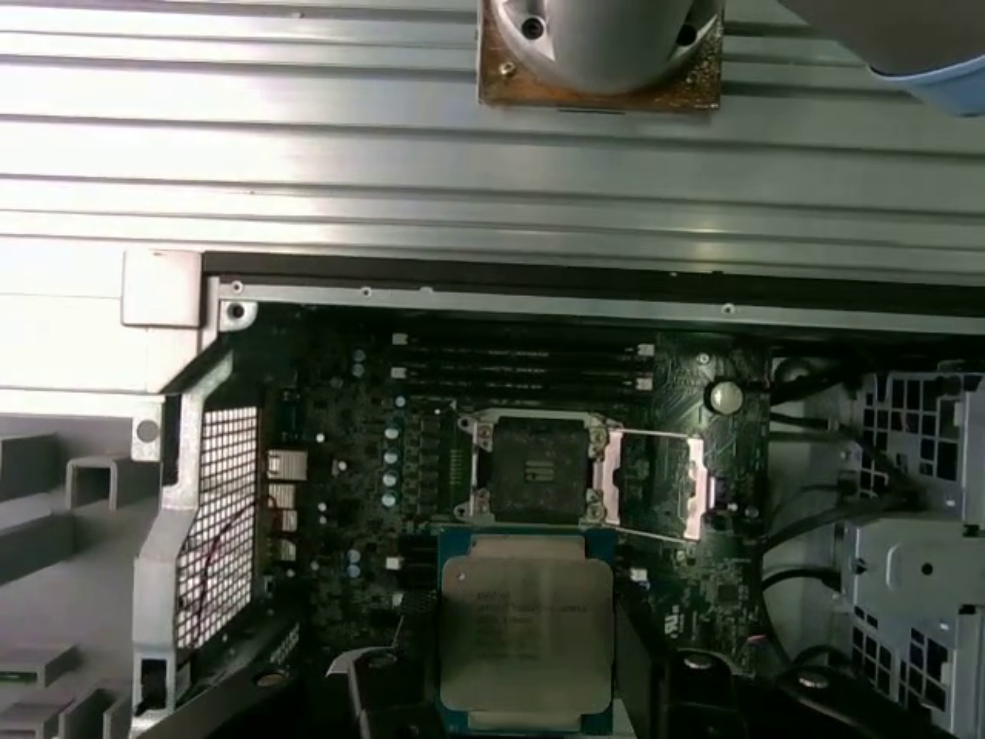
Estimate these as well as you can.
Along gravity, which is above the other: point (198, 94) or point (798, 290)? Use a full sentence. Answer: Of point (198, 94) and point (798, 290), point (798, 290) is higher.
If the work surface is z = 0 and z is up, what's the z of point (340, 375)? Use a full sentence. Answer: Point (340, 375) is 2.0 cm above the work surface.
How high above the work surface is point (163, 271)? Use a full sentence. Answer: Measured up from the work surface, point (163, 271) is at 17.1 cm.
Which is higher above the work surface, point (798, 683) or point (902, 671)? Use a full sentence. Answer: Of point (798, 683) and point (902, 671), point (798, 683) is higher.
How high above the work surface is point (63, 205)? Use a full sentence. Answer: Relative to the work surface, the height of point (63, 205) is 0.0 cm.
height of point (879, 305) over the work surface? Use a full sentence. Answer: Measured up from the work surface, point (879, 305) is at 17.0 cm.
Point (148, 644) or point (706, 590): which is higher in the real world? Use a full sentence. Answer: Of point (148, 644) and point (706, 590), point (148, 644) is higher.
